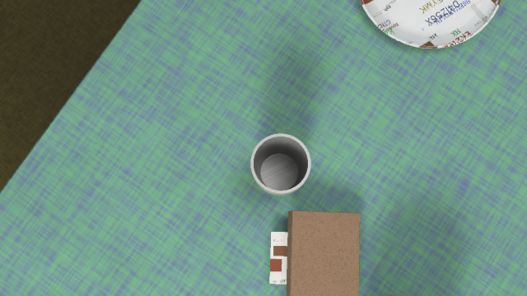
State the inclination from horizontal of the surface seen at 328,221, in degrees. 13
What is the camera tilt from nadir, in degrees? 8
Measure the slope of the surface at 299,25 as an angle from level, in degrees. 0
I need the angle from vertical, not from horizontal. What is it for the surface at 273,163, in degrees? 90
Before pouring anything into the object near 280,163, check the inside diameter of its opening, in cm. 5.4
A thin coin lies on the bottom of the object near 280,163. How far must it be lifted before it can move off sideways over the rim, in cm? 8.3
